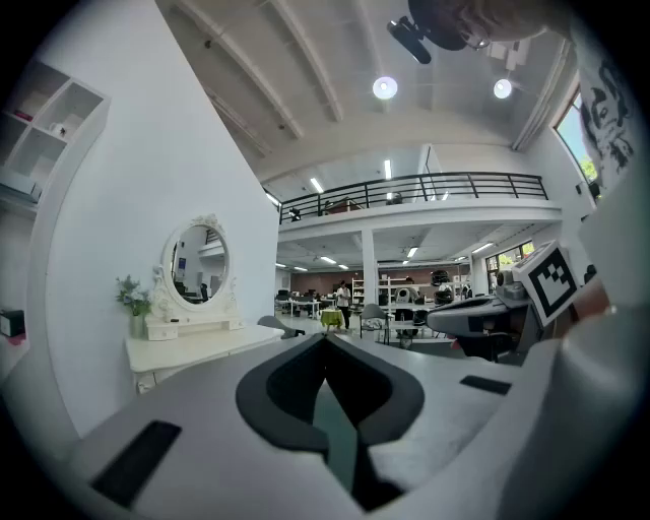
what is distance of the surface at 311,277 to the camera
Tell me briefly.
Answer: From the lens, the surface at 311,277 is about 7138 millimeters away.
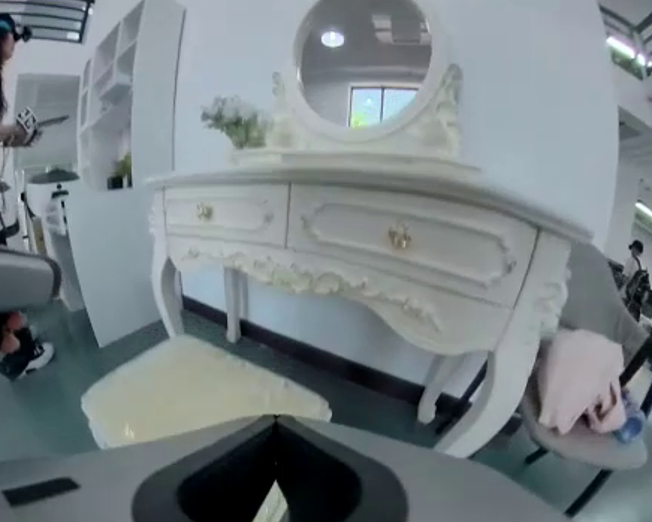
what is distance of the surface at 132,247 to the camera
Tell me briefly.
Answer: From the lens, the surface at 132,247 is about 937 millimeters away.
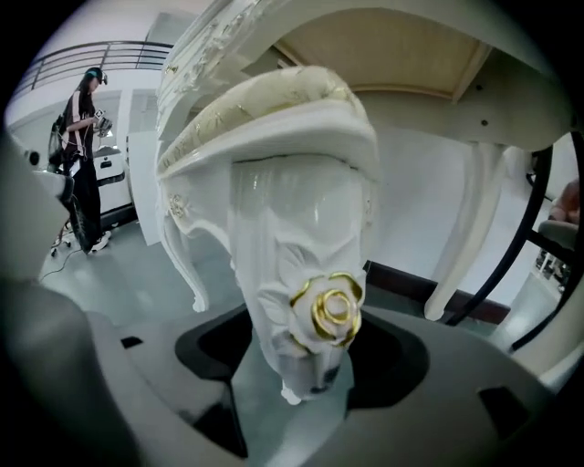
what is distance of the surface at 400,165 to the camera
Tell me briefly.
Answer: From the lens, the surface at 400,165 is about 322 millimeters away.
